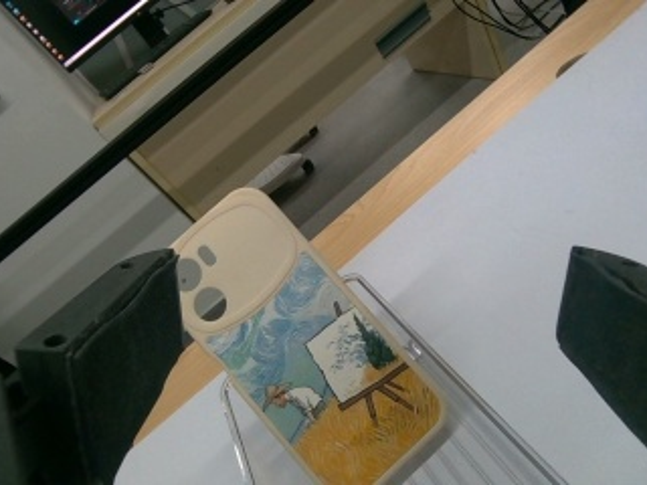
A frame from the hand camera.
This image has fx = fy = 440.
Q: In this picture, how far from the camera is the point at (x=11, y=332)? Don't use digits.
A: One hundred twenty-eight centimetres
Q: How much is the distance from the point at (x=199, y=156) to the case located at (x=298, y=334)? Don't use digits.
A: One hundred twenty-one centimetres
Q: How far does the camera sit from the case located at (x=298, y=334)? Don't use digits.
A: Twenty-three centimetres
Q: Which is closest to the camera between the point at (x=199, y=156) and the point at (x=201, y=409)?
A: The point at (x=201, y=409)
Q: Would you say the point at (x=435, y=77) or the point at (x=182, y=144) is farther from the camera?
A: The point at (x=435, y=77)
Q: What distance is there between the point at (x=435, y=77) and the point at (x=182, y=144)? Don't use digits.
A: One hundred twenty centimetres
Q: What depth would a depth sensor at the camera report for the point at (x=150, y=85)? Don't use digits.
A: One hundred twenty centimetres
